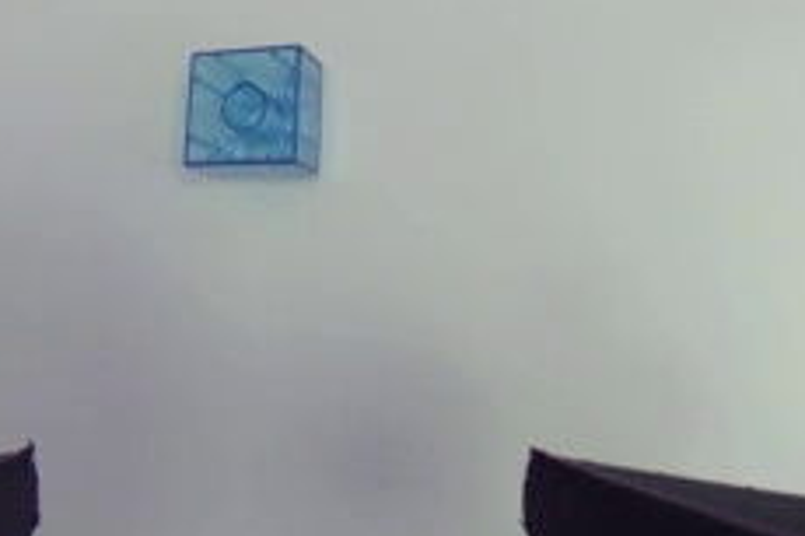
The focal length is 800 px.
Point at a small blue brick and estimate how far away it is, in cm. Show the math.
Position in the image: (250, 106)
Edges: (183, 110), (316, 110)
Size in pixels = 316 − 183 = 133 px
Real size ≈ 3.5 cm
Depth = focal length × real size ÷ size in pixels = 800 × 3.5 ÷ 133 = 21.1 cm
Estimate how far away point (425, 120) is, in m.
0.207
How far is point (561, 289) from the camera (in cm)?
19.2
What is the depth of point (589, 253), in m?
0.190
